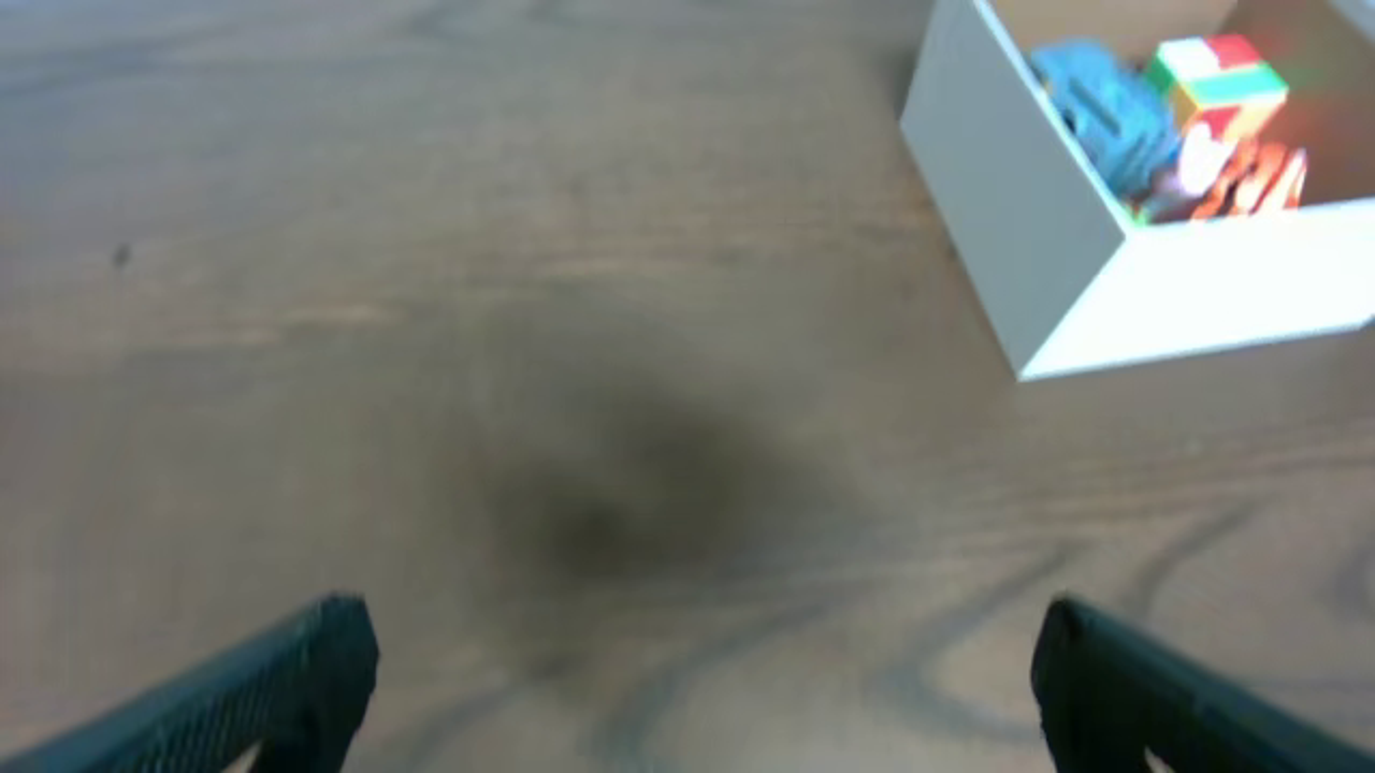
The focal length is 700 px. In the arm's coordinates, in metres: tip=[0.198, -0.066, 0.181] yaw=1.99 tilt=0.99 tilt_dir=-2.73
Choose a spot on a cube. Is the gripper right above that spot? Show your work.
Cube: pixel (1210, 74)
Going straight down, the gripper lands at: (681, 738)
Offset right in the picture ≈ 0.273 m
Offset up in the picture ≈ 0.312 m
Picture right, in the arm's axes = (cos(yaw), sin(yaw)) = (cos(1.99), sin(1.99)) = (-0.407, 0.913)
Picture up, in the arm's axes = (-sin(yaw), cos(yaw)) = (-0.913, -0.407)
Move = offset right × picture right + offset up × picture up = 0.273 × (-0.407, 0.913) + 0.312 × (-0.913, -0.407) = (-0.396, 0.122) m
Target = tip + move = (0.198, -0.066) + (-0.396, 0.122) = (-0.198, 0.056) m
Distance to move = √((-0.396)² + 0.122²) = 0.414 m
Lined up (within 0.02 m)? 0.414 ≥ 0.02, so no
